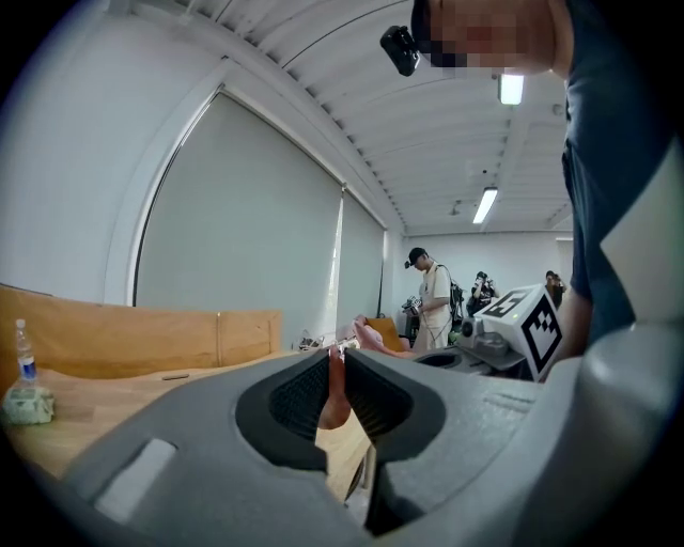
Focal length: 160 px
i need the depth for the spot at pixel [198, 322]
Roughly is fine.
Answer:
590 millimetres
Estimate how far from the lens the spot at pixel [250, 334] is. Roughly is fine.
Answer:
823 millimetres
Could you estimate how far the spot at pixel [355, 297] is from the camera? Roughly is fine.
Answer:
2464 millimetres
